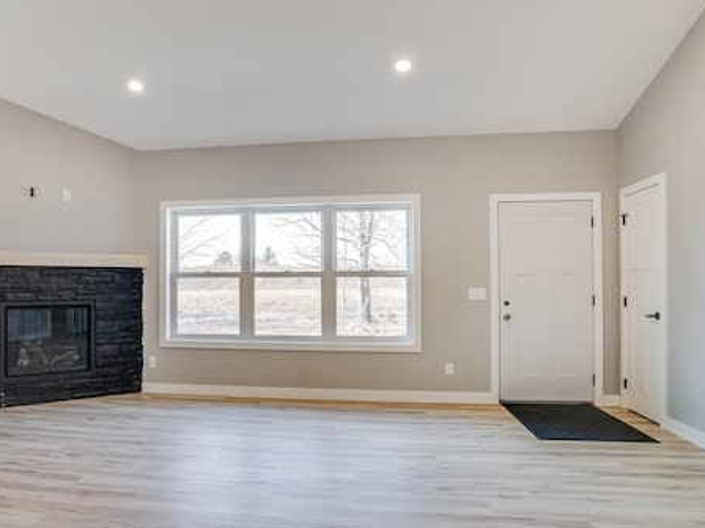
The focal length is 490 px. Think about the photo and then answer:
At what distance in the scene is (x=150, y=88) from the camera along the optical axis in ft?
13.6

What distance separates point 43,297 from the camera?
4467 millimetres

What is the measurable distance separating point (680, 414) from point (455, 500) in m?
2.35

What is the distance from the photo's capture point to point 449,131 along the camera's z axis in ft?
16.3

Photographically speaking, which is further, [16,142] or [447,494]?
[16,142]

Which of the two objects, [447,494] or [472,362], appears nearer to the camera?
[447,494]

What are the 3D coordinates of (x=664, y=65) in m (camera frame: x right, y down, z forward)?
(2.41, -1.55, 4.22)

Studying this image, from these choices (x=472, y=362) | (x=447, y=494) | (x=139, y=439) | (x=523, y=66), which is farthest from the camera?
(x=472, y=362)

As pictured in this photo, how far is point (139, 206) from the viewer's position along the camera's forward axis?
5196mm

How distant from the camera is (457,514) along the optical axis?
2492 mm

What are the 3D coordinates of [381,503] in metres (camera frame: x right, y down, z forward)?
(0.14, 1.26, 2.58)

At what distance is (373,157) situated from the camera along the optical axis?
5.07 metres

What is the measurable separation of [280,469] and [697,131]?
3733mm

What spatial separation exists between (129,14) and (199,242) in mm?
2439

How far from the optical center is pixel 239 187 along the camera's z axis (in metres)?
5.13

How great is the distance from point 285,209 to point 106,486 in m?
3.25

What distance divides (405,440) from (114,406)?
2.74 m

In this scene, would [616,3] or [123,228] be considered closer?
[616,3]

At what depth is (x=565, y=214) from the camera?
5016 millimetres

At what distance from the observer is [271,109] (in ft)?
14.7

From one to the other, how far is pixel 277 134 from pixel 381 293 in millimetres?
1923

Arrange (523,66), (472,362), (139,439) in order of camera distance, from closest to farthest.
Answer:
(139,439) → (523,66) → (472,362)

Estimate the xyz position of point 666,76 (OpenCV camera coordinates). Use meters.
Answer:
(2.42, -1.46, 4.22)
